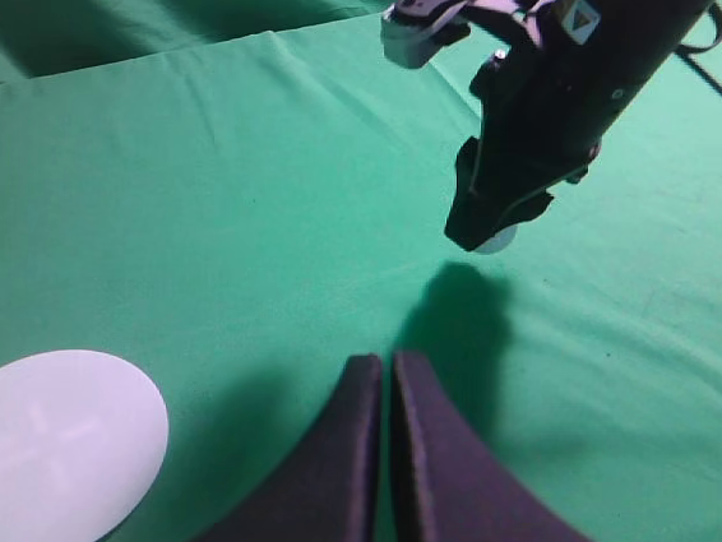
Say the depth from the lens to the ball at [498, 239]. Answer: 352 mm
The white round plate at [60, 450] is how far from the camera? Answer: 317 mm
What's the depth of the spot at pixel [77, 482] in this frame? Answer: 307 mm
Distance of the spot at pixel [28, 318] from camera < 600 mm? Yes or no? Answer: yes
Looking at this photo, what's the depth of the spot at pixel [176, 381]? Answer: 346 mm
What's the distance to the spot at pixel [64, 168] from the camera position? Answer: 460 mm
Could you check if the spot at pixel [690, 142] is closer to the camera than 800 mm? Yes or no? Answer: yes
